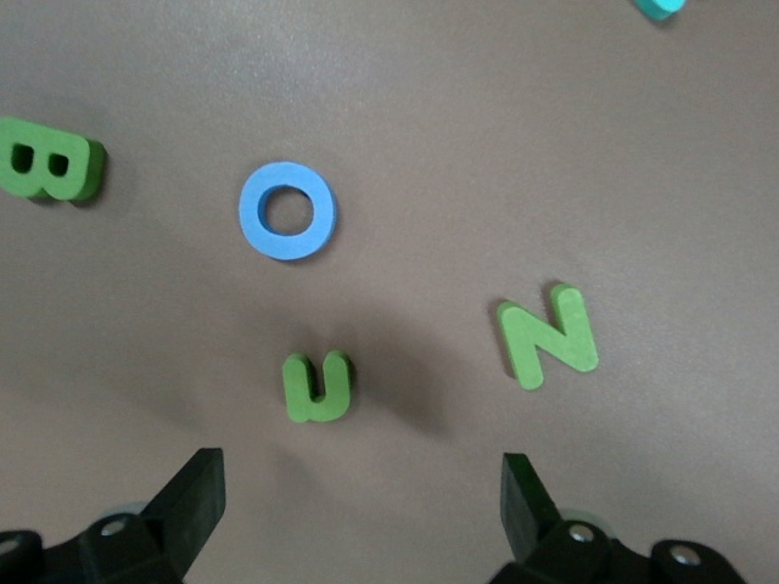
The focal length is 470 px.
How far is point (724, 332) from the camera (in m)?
0.173
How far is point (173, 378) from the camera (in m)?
0.176
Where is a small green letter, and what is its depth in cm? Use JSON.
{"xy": [44, 161], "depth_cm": 15.6}
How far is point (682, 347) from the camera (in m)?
0.174
